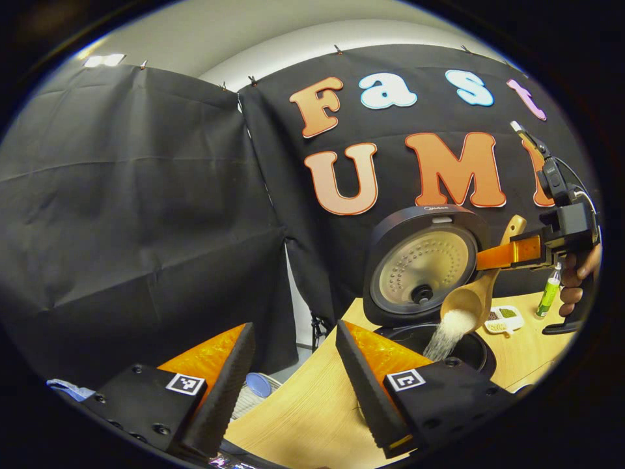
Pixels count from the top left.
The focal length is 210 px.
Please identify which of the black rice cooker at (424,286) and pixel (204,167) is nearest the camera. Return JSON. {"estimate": "black rice cooker at (424,286)"}
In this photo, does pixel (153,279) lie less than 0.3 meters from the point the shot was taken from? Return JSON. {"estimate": false}
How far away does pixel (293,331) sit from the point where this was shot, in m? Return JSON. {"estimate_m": 1.168}
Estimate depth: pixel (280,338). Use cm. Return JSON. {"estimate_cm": 106.4}
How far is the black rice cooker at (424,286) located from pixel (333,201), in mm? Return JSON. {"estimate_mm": 641}
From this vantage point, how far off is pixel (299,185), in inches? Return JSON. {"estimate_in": 39.7}
